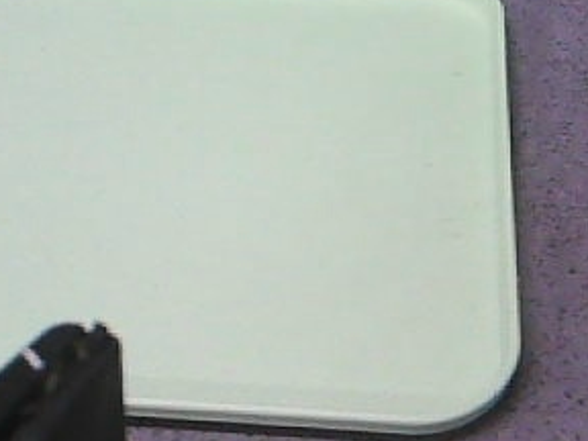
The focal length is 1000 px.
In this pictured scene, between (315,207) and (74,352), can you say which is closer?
(74,352)

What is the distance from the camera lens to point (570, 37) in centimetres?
47.0

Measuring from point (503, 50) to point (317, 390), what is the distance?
7.61 inches

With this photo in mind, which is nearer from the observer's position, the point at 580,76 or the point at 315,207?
the point at 315,207

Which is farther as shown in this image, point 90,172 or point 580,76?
point 580,76

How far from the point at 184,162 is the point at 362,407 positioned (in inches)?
5.35

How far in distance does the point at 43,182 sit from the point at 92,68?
7.5 cm

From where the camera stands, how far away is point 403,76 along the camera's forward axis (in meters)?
0.45

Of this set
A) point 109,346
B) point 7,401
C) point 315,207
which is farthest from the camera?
point 315,207

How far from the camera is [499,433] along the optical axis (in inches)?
12.50

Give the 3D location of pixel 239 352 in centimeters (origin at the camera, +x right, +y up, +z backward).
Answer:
(-1.8, -4.3, -34.3)

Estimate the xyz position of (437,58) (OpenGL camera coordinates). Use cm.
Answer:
(6.6, 7.5, -45.7)

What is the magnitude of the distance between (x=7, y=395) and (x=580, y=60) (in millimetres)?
402

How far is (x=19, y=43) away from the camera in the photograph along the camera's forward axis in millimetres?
476

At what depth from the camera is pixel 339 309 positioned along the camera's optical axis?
0.35m

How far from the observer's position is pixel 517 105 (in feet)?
1.42

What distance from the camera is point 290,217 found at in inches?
15.23

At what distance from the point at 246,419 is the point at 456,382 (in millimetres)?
68

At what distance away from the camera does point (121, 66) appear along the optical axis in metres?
0.46

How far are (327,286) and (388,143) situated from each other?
0.266ft

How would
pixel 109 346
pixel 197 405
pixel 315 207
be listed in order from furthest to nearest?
pixel 315 207 > pixel 197 405 > pixel 109 346

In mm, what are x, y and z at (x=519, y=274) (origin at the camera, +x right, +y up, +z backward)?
(82, -20, -363)

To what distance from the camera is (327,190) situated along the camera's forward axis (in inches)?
15.59
